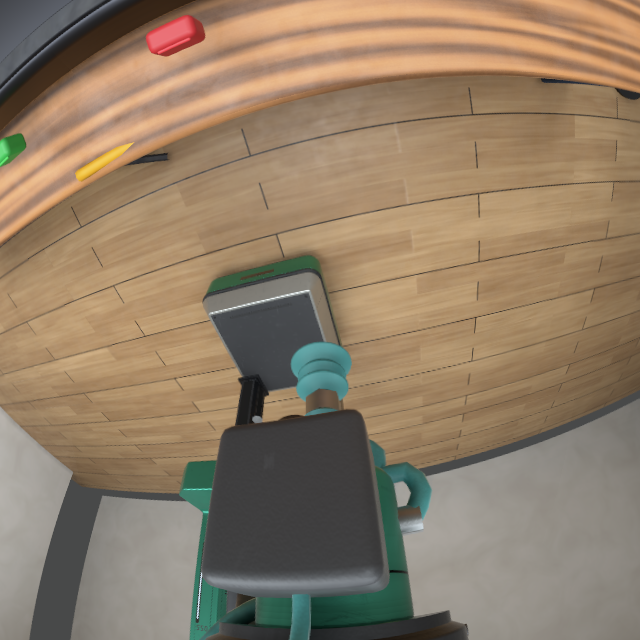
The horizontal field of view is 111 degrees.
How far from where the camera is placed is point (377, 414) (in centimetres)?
202.9

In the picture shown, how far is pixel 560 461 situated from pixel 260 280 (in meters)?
3.122

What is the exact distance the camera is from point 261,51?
0.298 m

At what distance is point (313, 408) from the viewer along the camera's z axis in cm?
11.1

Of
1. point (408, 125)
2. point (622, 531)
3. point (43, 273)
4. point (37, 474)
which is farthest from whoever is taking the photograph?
point (37, 474)

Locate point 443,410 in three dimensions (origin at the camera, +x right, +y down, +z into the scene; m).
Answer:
(0.831, 0.609, 2.052)

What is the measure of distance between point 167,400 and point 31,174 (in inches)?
70.52

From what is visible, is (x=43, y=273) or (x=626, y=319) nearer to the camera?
(x=43, y=273)

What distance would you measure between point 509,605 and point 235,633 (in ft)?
9.874

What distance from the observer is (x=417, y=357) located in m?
1.726

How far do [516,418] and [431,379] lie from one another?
107.5 cm

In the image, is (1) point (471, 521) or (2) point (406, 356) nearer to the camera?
(2) point (406, 356)

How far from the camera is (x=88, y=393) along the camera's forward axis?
1868mm

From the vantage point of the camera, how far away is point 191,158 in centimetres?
106.1

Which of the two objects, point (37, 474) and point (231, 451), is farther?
point (37, 474)

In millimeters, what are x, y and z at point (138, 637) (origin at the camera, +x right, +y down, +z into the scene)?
(-1741, 3045, 1735)

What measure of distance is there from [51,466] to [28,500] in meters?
0.521

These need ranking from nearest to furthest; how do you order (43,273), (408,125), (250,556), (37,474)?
(250,556) → (408,125) → (43,273) → (37,474)

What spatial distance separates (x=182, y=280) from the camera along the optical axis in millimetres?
1381

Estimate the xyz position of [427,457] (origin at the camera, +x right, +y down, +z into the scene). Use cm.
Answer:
(88.9, 113.7, 246.1)

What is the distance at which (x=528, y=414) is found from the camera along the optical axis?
7.242 ft

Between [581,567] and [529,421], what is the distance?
1.449 metres

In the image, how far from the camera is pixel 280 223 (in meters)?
1.247
